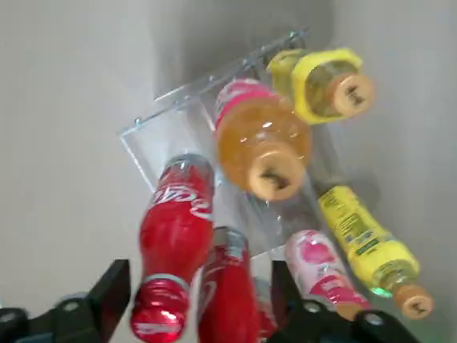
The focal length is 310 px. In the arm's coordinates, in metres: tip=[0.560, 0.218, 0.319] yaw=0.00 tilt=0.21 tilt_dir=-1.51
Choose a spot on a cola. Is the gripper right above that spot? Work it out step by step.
Cola: at (176, 246)
Going straight down, the gripper lands at: (207, 214)
Error right in the picture ~ -0.017 m
Error up in the picture ~ -0.004 m
Picture right, in the arm's axes = (cos(yaw), sin(yaw)) = (cos(0.00), sin(0.00)) = (1.000, 0.000)
Picture up, in the arm's axes = (-sin(yaw), cos(yaw)) = (0.000, 1.000)
Move = error right * picture right + error up * picture up = -0.017 * (1.000, 0.000) + (-0.004) * (0.000, 1.000) = (-0.017, -0.004) m
New position = tip + move = (0.560, 0.218) + (-0.017, -0.004) = (0.543, 0.214) m
Length of the move = sqrt((-0.017)**2 + (-0.004)**2) = 0.017 m
Lined up (within 0.02 m)? 0.017 < 0.02, so yes
